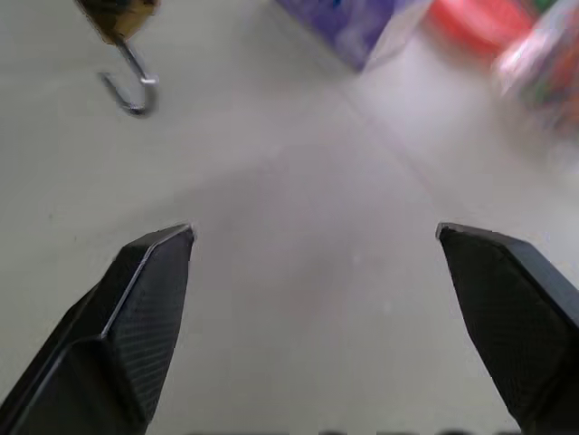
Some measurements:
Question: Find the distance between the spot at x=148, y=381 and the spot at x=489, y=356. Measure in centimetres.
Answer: 7.1 cm

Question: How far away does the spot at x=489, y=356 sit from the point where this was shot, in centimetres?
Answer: 7.6 cm

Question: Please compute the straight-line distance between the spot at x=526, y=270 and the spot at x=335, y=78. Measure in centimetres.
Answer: 31.8 cm

